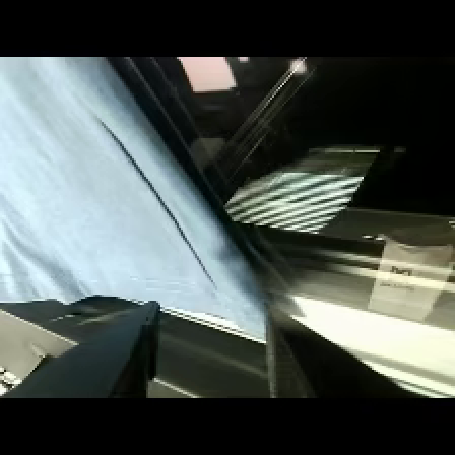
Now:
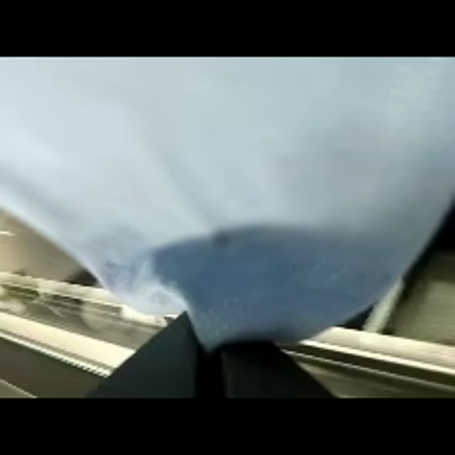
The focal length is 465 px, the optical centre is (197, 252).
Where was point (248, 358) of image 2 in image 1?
on the gripper
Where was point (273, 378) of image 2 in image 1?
on the gripper
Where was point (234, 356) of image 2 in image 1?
on the gripper
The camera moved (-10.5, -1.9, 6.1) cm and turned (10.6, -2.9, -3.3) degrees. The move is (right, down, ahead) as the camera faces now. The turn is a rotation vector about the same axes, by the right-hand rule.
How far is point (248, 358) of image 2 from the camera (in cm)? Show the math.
In image 1: it moves with the camera, so can't triangulate
Depth by eye ≈ 11.5 cm
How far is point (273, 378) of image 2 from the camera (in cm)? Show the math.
In image 1: it moves with the camera, so can't triangulate
Depth by eye ≈ 10.5 cm
